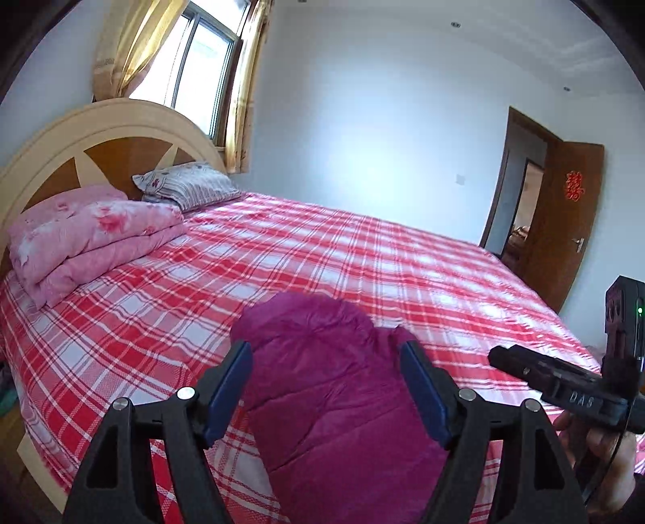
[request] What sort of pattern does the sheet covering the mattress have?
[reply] A plaid check
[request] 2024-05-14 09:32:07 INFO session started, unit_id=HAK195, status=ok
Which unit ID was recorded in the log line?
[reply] The recorded unit ID is HAK195.
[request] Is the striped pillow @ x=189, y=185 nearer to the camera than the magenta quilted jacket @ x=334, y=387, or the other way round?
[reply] magenta quilted jacket
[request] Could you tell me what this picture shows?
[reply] It shows a bedroom with a large bed, some bedding and a puffy item lying on it, an open door in the background, and black gripper jaws in the foreground.
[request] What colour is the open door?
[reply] The open door is brown.
